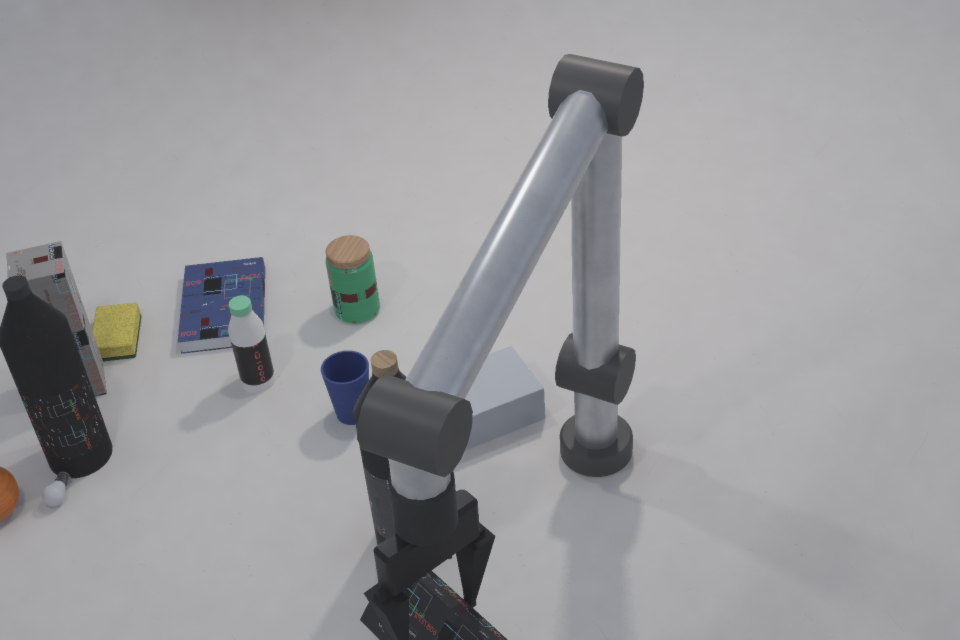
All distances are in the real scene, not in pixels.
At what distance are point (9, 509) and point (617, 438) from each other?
0.80 m

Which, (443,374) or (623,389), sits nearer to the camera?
(443,374)

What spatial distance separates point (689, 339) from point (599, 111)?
2.083 ft

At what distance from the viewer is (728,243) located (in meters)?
2.11

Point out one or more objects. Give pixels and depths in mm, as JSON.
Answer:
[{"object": "sponge", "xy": [117, 330], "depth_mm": 2001}, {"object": "bulb", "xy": [56, 490], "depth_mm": 1773}]

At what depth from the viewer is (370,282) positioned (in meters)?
1.98

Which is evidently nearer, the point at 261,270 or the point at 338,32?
the point at 261,270

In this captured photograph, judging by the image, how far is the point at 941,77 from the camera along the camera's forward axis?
242.0 centimetres

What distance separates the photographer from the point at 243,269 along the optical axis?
2.10 metres

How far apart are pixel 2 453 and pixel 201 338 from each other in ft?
1.05

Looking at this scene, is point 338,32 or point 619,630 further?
point 338,32

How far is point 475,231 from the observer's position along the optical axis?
2.17 meters

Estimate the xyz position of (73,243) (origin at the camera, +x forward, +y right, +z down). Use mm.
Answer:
(2215, -671, -126)

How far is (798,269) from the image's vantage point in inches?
80.75

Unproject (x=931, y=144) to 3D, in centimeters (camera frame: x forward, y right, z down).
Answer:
(227.0, 76.4, -29.7)

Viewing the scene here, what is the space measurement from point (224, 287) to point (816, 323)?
0.89 metres

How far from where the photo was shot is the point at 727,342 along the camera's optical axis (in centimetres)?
194.1

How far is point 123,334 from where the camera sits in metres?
1.99
